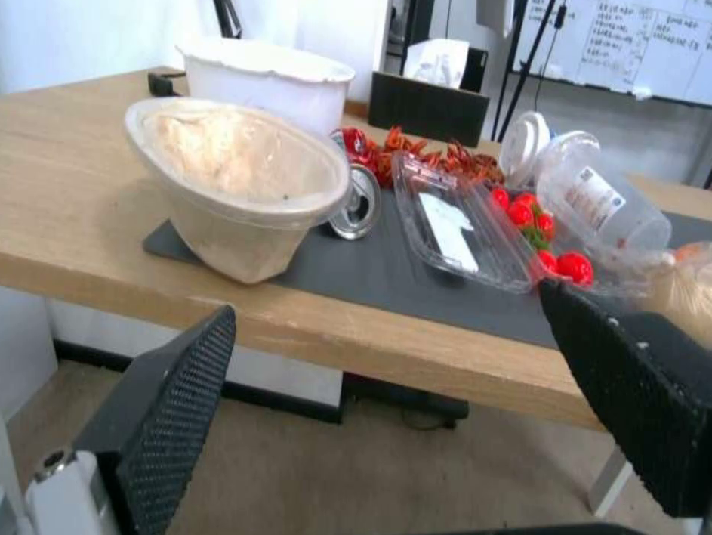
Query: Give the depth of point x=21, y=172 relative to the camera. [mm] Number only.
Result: 325
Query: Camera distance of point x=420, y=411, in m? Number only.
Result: 1.153
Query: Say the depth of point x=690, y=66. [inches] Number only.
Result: 88.5
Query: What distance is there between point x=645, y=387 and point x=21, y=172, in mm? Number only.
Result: 445
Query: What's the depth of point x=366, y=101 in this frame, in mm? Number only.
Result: 749
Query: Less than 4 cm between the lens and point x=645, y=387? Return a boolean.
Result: False
